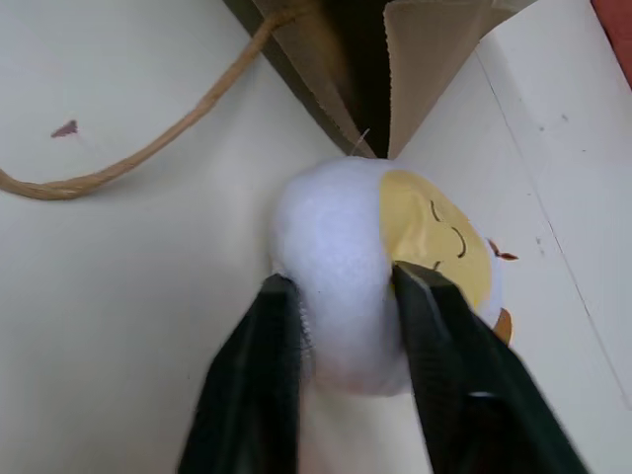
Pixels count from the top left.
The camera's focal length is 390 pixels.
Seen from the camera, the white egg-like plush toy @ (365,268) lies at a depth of 0.089 meters.
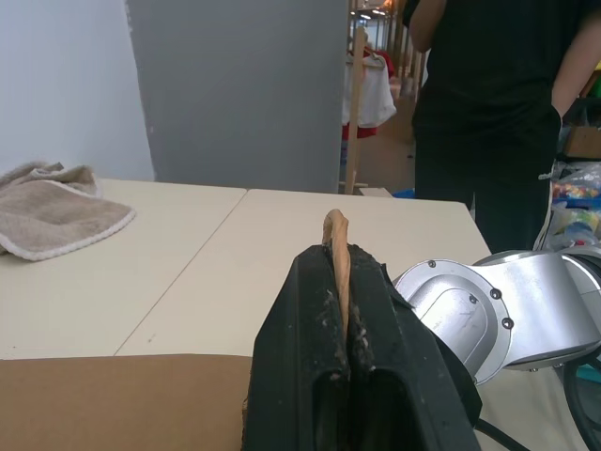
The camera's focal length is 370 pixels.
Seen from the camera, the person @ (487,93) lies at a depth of 0.867 meters.
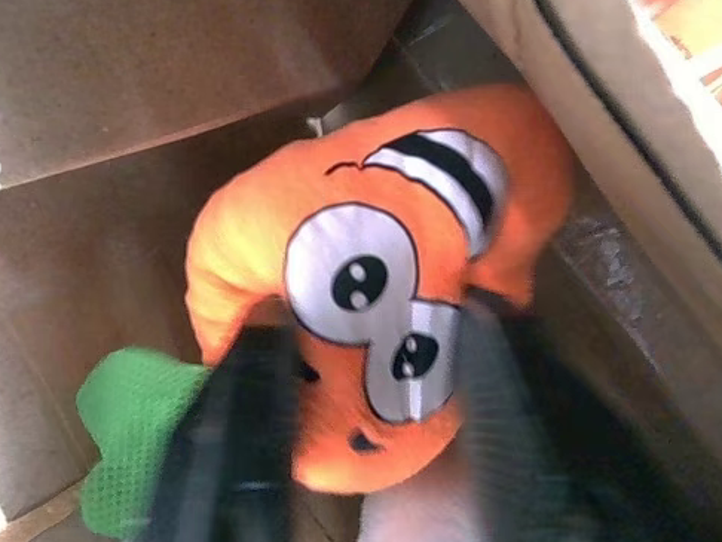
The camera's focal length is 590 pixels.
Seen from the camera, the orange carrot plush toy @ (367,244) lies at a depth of 0.098 meters.
